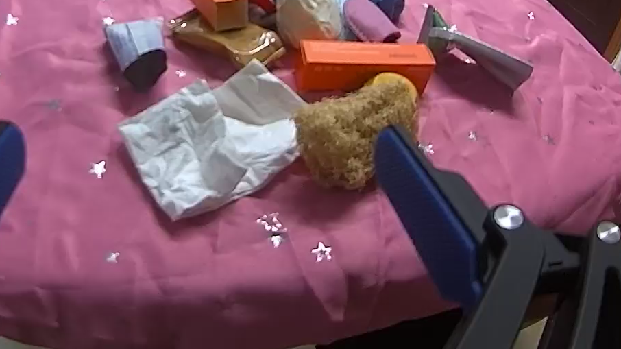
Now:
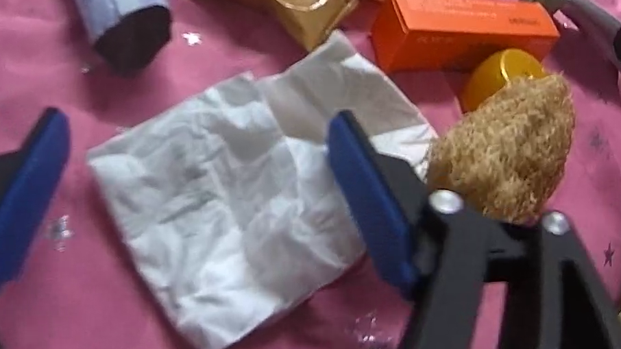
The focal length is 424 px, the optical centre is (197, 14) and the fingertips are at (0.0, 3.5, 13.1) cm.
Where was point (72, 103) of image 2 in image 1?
[108, 106]
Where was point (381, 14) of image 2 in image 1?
[298, 56]
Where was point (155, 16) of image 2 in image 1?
[157, 56]
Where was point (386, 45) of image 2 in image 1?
[299, 74]
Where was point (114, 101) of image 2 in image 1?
[133, 104]
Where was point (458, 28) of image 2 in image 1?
[344, 61]
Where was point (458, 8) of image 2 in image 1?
[348, 49]
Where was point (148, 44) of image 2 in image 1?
[154, 74]
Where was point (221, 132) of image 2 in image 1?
[188, 108]
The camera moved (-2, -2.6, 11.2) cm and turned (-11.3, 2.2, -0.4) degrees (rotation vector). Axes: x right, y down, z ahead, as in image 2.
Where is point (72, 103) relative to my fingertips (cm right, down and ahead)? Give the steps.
Same point in image 1: (108, 106)
Lens distortion: small
With the camera's turn undone = (108, 106) rotated by (11.3, -2.2, 0.4) degrees = (93, 21)
Shift in y = 21 - 103 = -82 px
Pixels from centre = 21 - 14 = 7 px
Depth = (focal length × move down - pixels from centre × move ahead) / shift = (424 × (-2.6) - 7 × 11.2) / (-82) = (-1102.4 - 78.4) / (-82) = -1180.8 / (-82) = 14.4 cm
Right of the camera ≈ -4.5 cm
Down from the camera ≈ 3.2 cm
Offset = (right, down, depth) - fingertips = (-4.5, 3.2, 14.4) - (0.0, 3.5, 13.1) = (-4.5, -0.3, 1.3) cm
Would the fingertips close on that exact spot? maybe
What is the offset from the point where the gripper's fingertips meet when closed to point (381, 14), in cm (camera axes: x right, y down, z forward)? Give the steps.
Same point in image 1: (298, 56)
Lens distortion: too large to triangulate
Estimated depth ≈ 16.0 cm
Right of the camera ≈ 7.4 cm
Down from the camera ≈ 0.0 cm
Offset = (right, down, depth) - fingertips = (7.4, 0.0, 16.0) - (0.0, 3.5, 13.1) = (7.4, -3.5, 2.9) cm
Would the fingertips close on that exact spot? no
